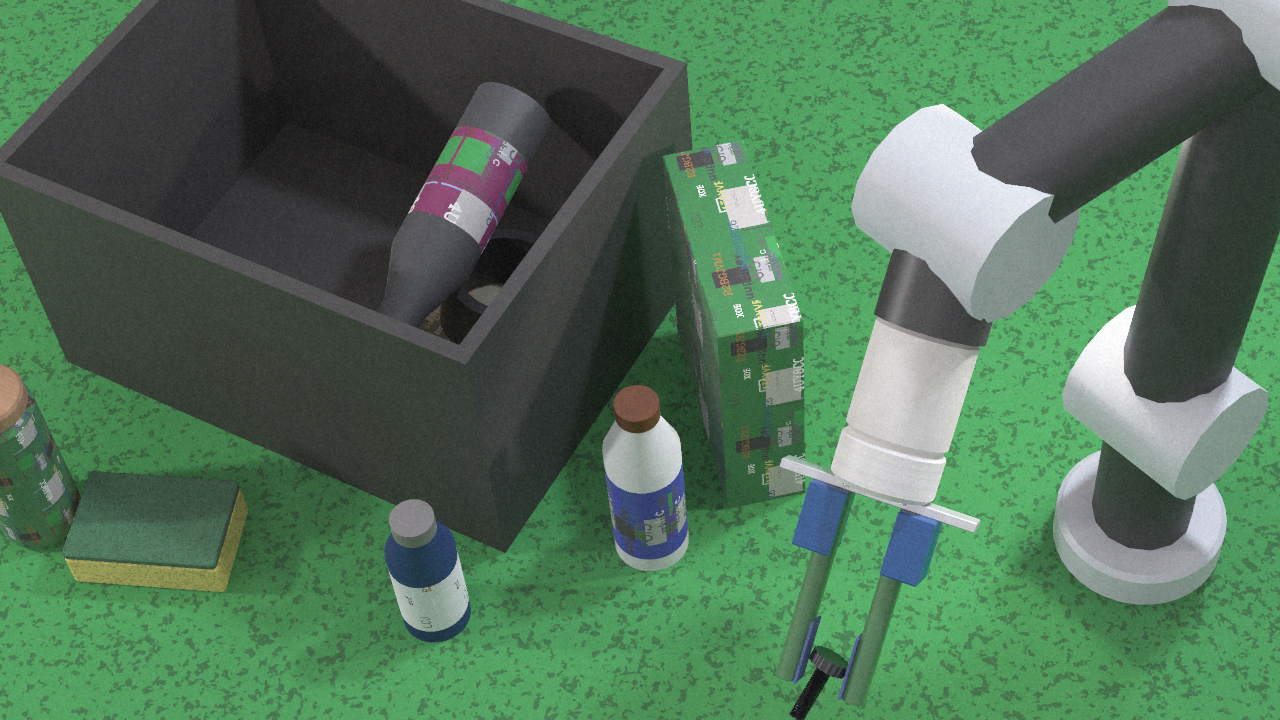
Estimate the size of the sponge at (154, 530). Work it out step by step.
Actual size ≈ 12.0 cm
Edges: (71, 524), (240, 537)
Size in the image = √((240 − 71)² + (537 − 524)²) = 169 px
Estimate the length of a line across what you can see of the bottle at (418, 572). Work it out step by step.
Actual size ≈ 4.7 cm
Edges: (391, 580), (459, 561)
Size in the image = √((459 − 391)² + (580 − 561)²) = 71 px
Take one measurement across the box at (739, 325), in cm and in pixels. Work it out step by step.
Actual size ≈ 25.7 cm
Edges: (702, 148), (776, 497)
Size in the image = √((776 − 702)² + (497 − 148)²) = 357 px
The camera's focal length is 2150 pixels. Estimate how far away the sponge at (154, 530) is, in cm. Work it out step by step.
Distance = focal length × actual size / size in the image = 2150 × 12.0 / 169 = 152.7 cm
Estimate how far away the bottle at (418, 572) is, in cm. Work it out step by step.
Distance = focal length × actual size / size in the image = 2150 × 4.7 / 71 = 142.3 cm
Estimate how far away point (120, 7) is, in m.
1.924
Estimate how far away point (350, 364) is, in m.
1.442
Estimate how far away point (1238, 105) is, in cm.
116.1
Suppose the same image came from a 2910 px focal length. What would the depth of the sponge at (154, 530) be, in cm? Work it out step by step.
Distance = focal length × actual size / size in the image = 2910 × 12.0 / 169 = 206.6 cm
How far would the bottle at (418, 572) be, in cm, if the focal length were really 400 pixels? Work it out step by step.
Distance = focal length × actual size / size in the image = 400 × 4.7 / 71 = 26.5 cm
